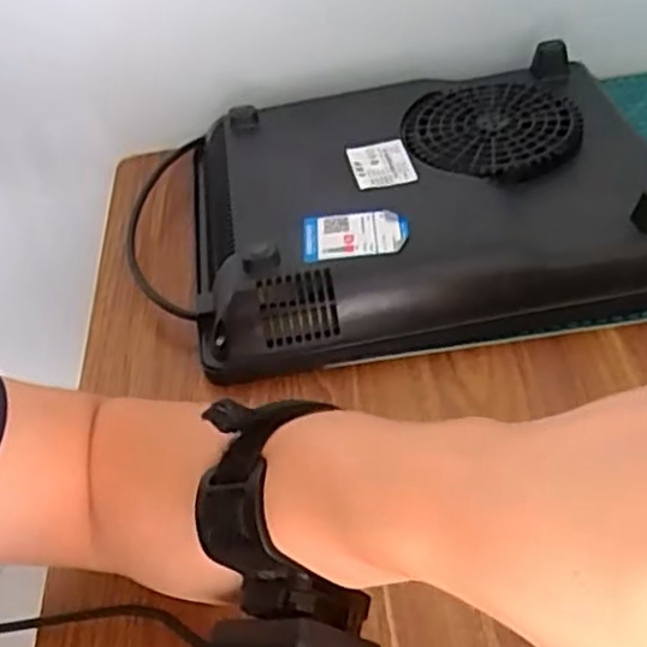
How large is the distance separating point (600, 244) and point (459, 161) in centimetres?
11.7

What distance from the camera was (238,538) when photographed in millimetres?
270

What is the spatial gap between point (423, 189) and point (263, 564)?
0.34 m

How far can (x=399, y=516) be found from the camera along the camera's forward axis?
0.21m

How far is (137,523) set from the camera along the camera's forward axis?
1.061ft

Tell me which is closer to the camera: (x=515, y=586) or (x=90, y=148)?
(x=515, y=586)

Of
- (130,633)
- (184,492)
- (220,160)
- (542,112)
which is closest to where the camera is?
(184,492)

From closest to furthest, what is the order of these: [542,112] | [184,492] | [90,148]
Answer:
[184,492]
[542,112]
[90,148]

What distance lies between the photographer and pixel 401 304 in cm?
53.4

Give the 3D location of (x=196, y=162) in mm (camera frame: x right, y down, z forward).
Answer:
(-108, -136, 688)

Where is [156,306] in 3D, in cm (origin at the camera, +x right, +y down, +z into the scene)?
(-11.8, -1.2, 57.0)

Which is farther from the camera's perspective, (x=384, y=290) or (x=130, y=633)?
(x=384, y=290)

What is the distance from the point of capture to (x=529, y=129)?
22.93 inches

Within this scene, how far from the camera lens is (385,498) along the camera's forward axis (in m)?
0.21

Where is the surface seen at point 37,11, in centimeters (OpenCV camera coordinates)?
(-51.7, -56.4, 147.1)

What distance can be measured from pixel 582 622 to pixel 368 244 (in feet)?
1.19

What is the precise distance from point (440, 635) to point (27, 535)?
0.635ft

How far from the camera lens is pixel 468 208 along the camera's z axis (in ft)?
1.76

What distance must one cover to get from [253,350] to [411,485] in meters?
0.32

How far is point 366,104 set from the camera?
2.132 feet

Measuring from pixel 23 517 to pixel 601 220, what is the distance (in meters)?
0.38

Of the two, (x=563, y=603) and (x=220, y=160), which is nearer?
(x=563, y=603)

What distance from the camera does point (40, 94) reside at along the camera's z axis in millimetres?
1517
